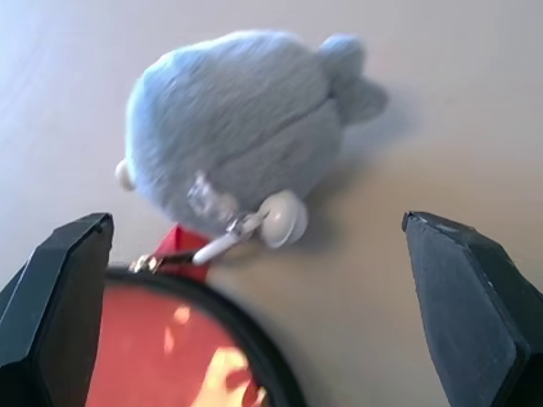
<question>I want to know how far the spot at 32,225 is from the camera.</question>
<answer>~9.9 inches.</answer>
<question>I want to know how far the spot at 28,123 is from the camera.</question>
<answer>~11.5 inches.</answer>
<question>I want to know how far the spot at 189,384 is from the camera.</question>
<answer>~7.4 inches.</answer>
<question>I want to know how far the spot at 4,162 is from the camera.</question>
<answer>~11.1 inches.</answer>
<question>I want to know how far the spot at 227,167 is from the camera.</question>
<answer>~7.8 inches.</answer>
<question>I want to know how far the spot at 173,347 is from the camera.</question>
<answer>~7.8 inches.</answer>
